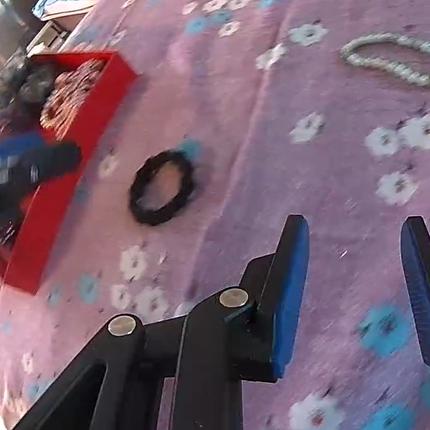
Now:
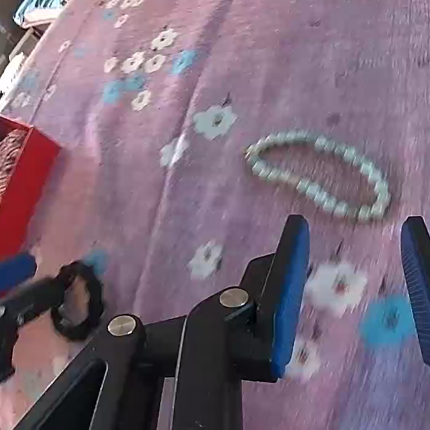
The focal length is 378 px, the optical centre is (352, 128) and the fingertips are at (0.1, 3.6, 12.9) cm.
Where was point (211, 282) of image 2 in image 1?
[311, 144]
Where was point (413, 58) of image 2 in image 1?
out of view
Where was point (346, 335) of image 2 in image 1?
out of view
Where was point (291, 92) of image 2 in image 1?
[374, 11]
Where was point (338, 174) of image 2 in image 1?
[418, 59]
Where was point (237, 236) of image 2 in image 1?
[337, 106]
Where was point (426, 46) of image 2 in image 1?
out of view
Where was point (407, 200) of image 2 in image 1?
out of view
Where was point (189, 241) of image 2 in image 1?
[291, 116]
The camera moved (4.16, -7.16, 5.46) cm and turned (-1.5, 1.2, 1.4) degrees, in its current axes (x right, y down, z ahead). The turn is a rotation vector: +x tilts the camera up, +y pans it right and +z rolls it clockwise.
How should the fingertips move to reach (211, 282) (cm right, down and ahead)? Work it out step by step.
In image 1: (311, 144)
Lens distortion: too large to triangulate
Estimated depth ≈ 16.2 cm
Right of the camera ≈ -6.8 cm
Down from the camera ≈ 7.4 cm
Offset = (right, down, depth) - fingertips = (-6.8, 7.4, 16.2) - (0.1, 3.6, 12.9) = (-6.9, 3.8, 3.3) cm
Between the fingers? no
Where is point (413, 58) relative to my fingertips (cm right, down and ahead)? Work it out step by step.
In image 1: out of view, so can't triangulate
Estimated depth ≈ 19.7 cm
Right of the camera = (x - centre x) × depth / focal length = (413 - 352) × 19.7 / 378 = 3.2 cm
Down from the camera = (y - centre y) × depth / focal length = (58 - 128) × 19.7 / 378 = -3.6 cm
Offset = (right, down, depth) - fingertips = (3.2, -3.6, 19.7) - (0.1, 3.6, 12.9) = (3.1, -7.2, 6.8) cm
Between the fingers? no
